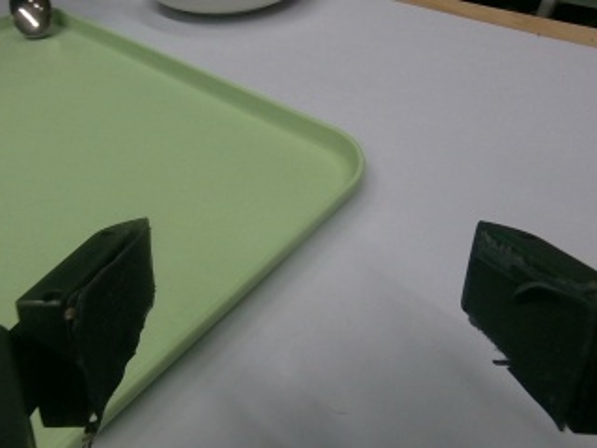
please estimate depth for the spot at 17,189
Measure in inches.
around 8.4 inches
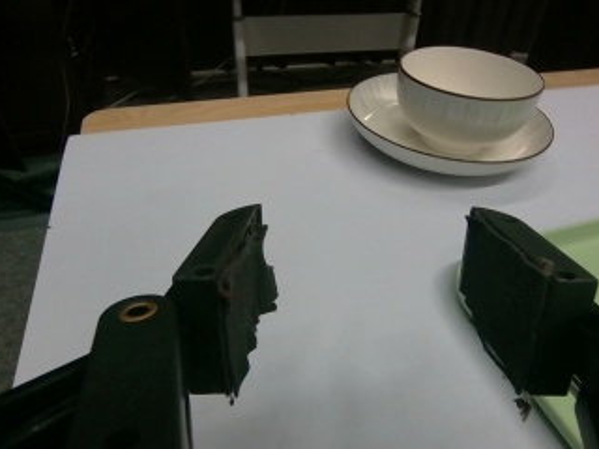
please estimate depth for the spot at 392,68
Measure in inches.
around 87.8 inches
